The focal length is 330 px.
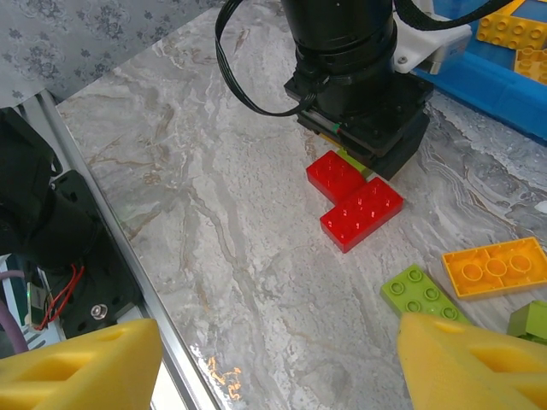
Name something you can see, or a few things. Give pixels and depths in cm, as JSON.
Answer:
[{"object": "red lego", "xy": [355, 201], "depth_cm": 27.9}, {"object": "green lego", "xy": [419, 295], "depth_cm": 23.2}, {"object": "orange lego", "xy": [497, 266], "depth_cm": 22.9}]

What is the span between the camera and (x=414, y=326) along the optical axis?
0.271 ft

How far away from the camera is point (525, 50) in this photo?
315 mm

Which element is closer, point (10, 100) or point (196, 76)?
point (196, 76)

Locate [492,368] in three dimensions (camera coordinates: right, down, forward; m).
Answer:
(0.047, 0.035, 0.072)

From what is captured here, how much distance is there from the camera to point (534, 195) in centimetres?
26.8

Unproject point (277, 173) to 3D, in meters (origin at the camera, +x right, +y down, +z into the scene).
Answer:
(0.003, -0.032, 0.334)

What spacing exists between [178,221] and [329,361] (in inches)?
7.46

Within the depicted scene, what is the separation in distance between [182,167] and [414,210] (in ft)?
0.787

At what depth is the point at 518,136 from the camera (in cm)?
29.8

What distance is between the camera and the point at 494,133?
30.5 cm

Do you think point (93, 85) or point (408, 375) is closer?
point (408, 375)

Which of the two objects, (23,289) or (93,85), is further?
(93,85)

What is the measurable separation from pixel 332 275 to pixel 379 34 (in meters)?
0.176

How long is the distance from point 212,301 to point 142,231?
110 millimetres

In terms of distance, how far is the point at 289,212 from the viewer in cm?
30.9

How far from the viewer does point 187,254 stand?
0.309 meters

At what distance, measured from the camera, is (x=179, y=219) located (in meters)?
0.332
